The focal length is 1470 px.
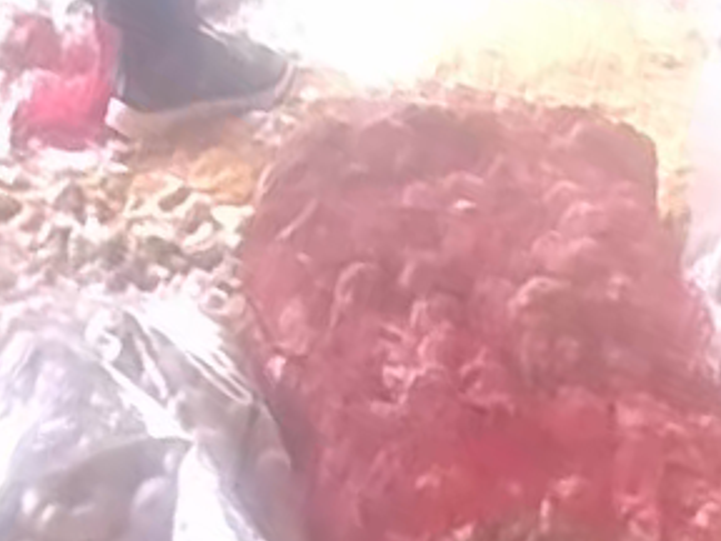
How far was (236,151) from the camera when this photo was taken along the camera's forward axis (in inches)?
70.46

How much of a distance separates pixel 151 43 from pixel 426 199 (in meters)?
0.675

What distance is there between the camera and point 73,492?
3.157ft

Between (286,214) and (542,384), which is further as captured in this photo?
(286,214)

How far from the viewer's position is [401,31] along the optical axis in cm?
216.1

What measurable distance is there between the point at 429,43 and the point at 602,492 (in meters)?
1.175

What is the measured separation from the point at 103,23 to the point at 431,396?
0.947 metres

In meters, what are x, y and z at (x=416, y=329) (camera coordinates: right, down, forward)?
(0.046, 0.048, 1.196)

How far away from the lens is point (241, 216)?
5.253ft

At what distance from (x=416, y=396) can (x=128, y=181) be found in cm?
71.0

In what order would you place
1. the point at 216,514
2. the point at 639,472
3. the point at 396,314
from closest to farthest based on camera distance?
the point at 216,514
the point at 639,472
the point at 396,314

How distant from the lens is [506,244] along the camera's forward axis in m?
1.260

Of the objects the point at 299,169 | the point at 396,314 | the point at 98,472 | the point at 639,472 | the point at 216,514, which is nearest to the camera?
the point at 216,514

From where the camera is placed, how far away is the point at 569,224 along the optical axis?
129.0 centimetres

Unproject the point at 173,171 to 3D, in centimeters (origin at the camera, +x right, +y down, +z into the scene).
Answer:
(-22.5, -11.9, 177.9)

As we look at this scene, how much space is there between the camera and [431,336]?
1.189 m

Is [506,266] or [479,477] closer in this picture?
[479,477]

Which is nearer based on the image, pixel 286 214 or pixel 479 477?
pixel 479 477

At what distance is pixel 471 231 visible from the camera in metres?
1.278

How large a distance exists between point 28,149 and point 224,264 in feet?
1.167

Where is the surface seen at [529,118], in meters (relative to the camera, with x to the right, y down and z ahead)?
(0.169, -0.152, 1.471)

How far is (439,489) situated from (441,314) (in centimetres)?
16.9

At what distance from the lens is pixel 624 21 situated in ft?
7.185
